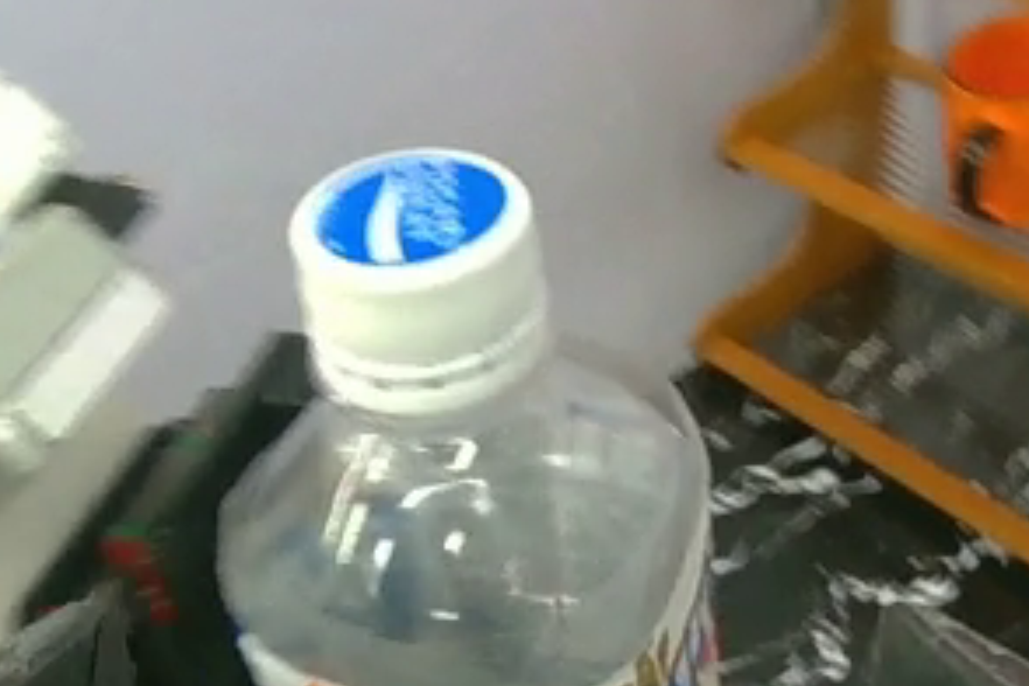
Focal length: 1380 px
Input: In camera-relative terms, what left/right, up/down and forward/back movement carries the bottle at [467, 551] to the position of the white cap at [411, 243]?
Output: 0.6 centimetres to the left, 3.8 centimetres up, 1.7 centimetres back
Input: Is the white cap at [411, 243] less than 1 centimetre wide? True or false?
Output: false
